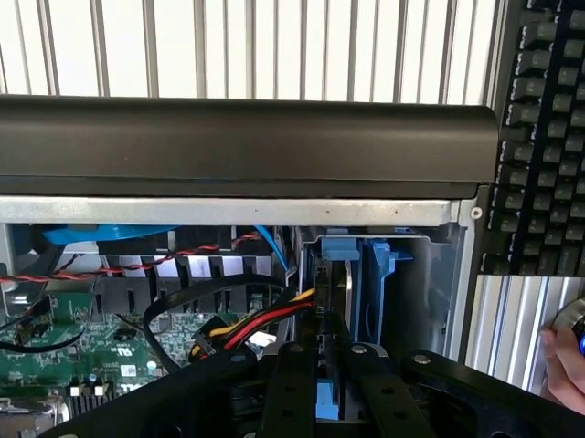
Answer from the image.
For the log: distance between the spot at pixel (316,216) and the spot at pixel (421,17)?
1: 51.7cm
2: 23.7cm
2
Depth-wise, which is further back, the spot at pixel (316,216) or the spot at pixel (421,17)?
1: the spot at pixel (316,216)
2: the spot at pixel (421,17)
2
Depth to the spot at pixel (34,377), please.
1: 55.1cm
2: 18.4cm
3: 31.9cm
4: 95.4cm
3
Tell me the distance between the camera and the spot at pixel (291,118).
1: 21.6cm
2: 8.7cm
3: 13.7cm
3
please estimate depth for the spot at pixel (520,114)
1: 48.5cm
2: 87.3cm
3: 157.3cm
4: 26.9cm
4
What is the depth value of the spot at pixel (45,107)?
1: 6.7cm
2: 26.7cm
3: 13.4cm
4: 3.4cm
3
